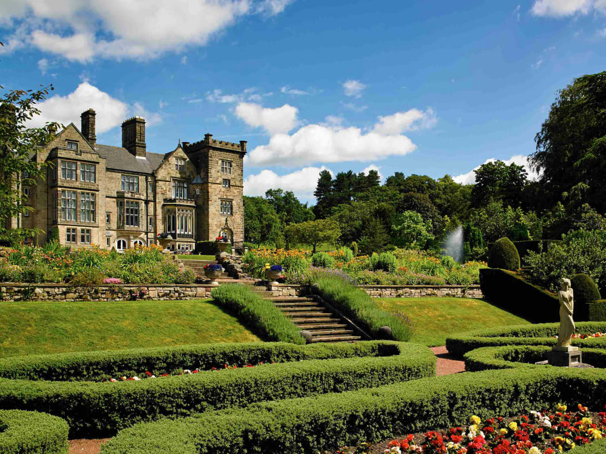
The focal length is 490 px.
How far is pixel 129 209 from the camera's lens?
1480 inches

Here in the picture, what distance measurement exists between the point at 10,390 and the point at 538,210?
40.3m

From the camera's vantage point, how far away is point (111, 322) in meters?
11.9

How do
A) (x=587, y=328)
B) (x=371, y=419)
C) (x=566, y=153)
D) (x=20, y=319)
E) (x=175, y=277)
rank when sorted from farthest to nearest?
(x=566, y=153) > (x=175, y=277) > (x=587, y=328) > (x=20, y=319) > (x=371, y=419)

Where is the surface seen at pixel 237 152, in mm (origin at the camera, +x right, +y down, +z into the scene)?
(-5574, -6335, 41874)

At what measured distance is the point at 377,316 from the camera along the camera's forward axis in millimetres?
14050

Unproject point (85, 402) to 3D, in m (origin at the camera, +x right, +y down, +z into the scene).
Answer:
(-2.84, 2.29, 6.47)

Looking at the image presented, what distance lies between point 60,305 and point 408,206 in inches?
1781

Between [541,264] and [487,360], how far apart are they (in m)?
12.2

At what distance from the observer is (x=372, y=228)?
46134 mm

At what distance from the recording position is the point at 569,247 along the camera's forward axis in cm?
2014

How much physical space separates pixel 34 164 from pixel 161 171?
3049cm

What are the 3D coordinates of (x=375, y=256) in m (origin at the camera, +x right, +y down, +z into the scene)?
(3.25, 1.34, 21.83)

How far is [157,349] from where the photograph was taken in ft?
28.7

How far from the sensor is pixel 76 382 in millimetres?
6894

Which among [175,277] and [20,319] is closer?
[20,319]

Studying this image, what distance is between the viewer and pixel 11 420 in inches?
209

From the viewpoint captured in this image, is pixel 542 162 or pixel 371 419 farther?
pixel 542 162

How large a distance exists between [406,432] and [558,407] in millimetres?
2330

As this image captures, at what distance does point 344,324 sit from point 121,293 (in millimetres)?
6620

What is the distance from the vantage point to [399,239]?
5032 cm

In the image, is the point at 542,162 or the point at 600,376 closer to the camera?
the point at 600,376

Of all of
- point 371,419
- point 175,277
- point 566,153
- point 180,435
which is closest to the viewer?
point 180,435
